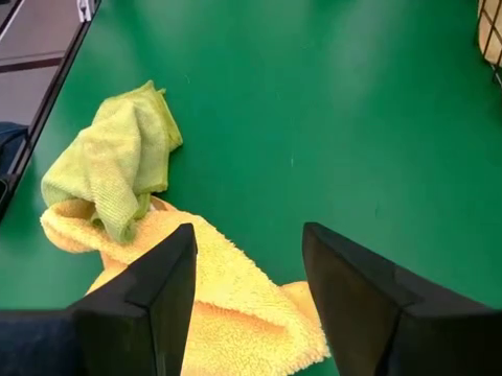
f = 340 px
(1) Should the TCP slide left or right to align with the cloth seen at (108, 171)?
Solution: left
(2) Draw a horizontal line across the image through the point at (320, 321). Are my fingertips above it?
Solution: yes
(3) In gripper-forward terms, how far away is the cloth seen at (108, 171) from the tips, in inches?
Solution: ~5.5 in
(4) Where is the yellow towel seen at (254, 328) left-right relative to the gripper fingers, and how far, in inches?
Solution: 0.5 in to the right
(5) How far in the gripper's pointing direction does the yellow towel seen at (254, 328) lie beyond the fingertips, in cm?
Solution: ~7.6 cm
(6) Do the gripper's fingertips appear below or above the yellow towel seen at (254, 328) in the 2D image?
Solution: above
